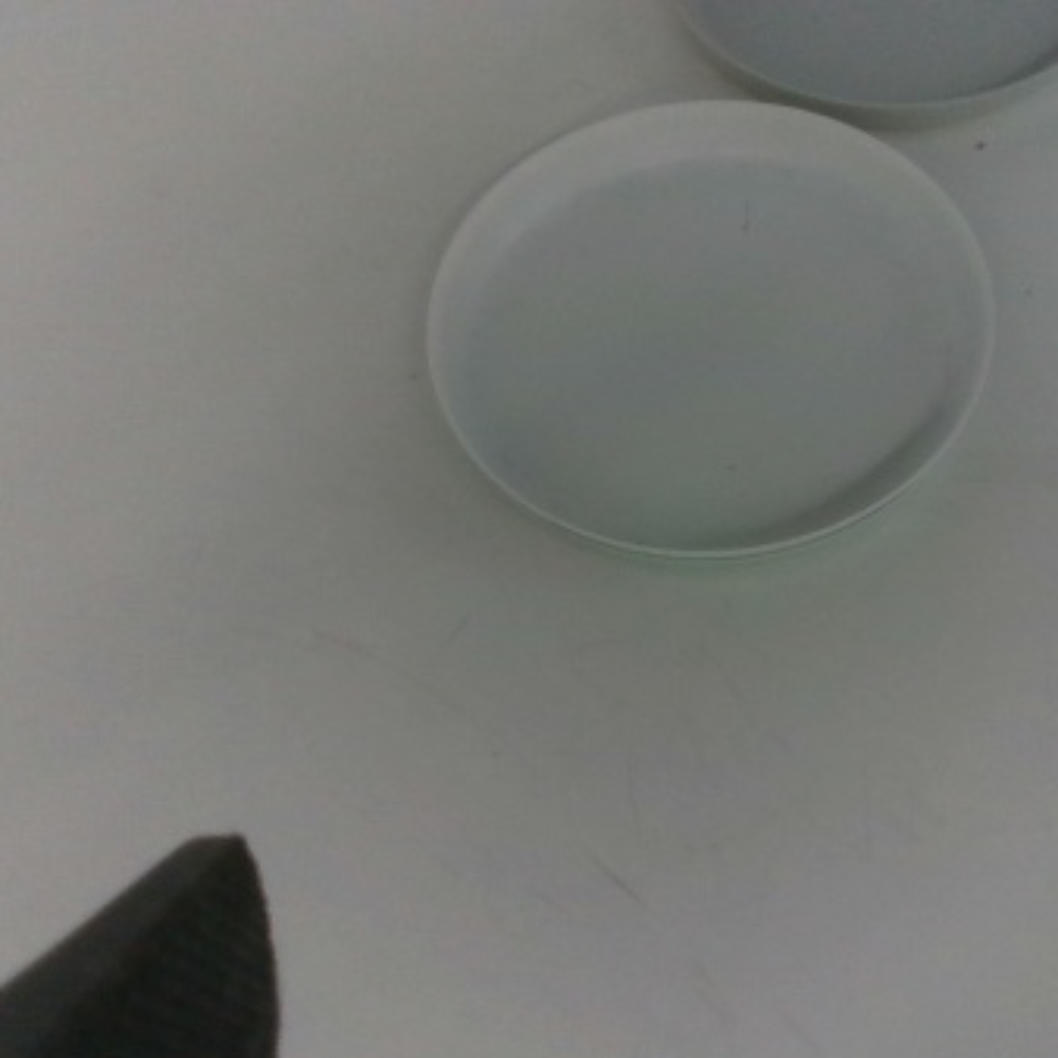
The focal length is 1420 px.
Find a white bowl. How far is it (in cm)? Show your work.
Pixel: (712, 298)
Opposite edges: (430, 330), (993, 330)
Apparent span = 993 - 430 = 563 px
Actual span ~ 19.4 cm
Depth = focal length * actual span / apparent span = 1420 * 19.4 / 563 = 48.9 cm
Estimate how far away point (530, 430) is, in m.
0.483
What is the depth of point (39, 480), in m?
0.490
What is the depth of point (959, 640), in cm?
44.7
